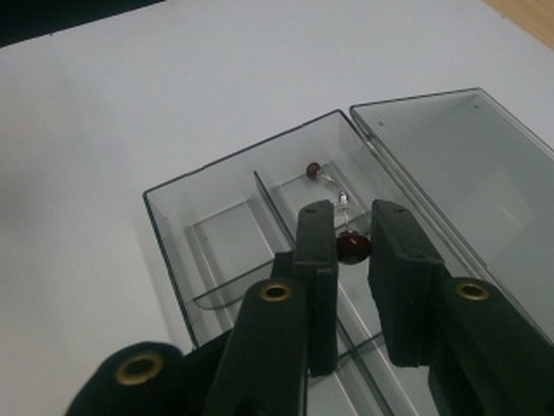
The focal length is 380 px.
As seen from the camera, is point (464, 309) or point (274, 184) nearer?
point (464, 309)

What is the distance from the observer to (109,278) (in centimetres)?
23.8

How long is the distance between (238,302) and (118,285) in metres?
0.07

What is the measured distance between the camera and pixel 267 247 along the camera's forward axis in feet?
0.77

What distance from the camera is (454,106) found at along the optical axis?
27.5 cm

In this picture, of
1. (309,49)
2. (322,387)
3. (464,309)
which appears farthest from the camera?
(309,49)

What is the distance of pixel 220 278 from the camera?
0.744ft

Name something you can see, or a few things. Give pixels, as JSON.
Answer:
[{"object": "dark red bead", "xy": [352, 248]}]

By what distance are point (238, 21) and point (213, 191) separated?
8.67 inches

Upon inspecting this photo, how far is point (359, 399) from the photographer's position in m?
0.18

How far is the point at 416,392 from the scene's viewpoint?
177mm

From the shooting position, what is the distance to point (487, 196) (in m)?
0.23

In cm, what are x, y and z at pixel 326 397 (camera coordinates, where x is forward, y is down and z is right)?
(18.4, 9.4, 2.5)

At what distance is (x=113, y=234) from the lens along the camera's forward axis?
255mm

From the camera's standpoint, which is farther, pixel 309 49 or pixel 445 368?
pixel 309 49

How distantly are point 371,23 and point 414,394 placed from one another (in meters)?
0.31

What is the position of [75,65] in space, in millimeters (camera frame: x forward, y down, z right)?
(360, -131, -183)

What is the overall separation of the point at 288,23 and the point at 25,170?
0.26 m
